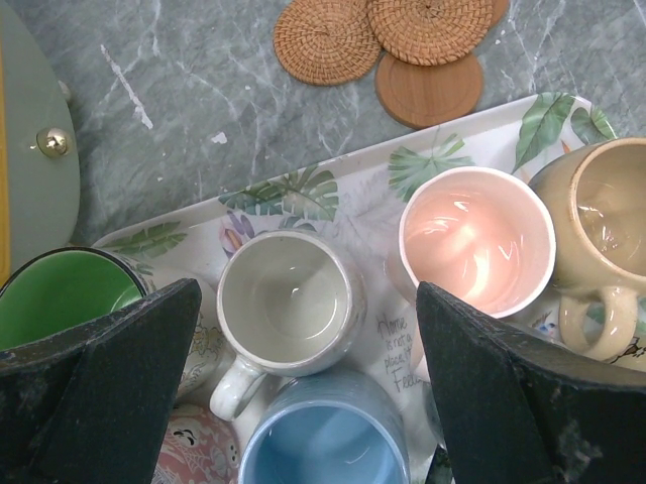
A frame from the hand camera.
in this photo, which way does the tan cup seen at [590, 191] have to slide to end up at the tray seen at [348, 197]: right or left?
A. left
B. right
Answer: A.
Would the gripper's fingertips stop short of the tray seen at [348, 197] on a forward move of 370 mm?
A. No
B. Yes
Answer: A.
Does the gripper overshoot the tan cup seen at [590, 191] with its fingertips when it advances 320 mm in its pointing direction?
A. Yes
B. No
Answer: A.
